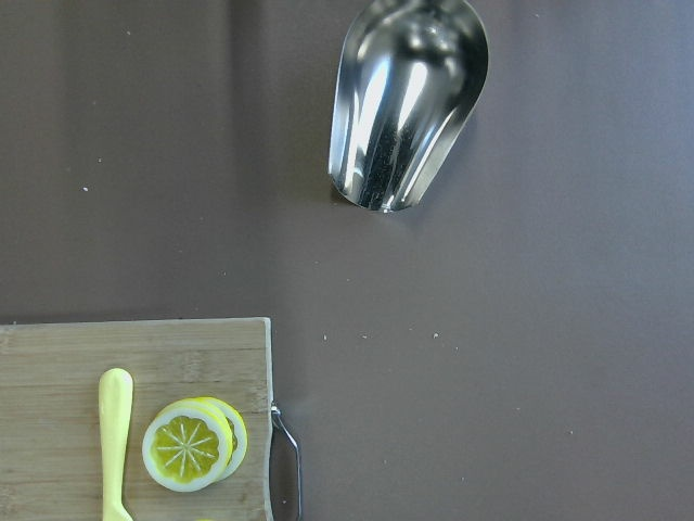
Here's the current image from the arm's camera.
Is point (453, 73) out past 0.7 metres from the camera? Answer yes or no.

No

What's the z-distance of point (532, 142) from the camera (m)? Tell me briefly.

Seen from the camera, point (532, 142) lies at a depth of 0.371 metres.

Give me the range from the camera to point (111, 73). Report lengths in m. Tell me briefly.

Along the camera's viewing axis, point (111, 73) is 0.370 metres out.

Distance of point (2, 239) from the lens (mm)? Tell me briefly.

The distance between the lens and point (2, 239) is 369 millimetres.

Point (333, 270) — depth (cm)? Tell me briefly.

Point (333, 270) lies at roughly 36.9 centimetres from the camera.

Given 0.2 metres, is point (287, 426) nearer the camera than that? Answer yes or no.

No

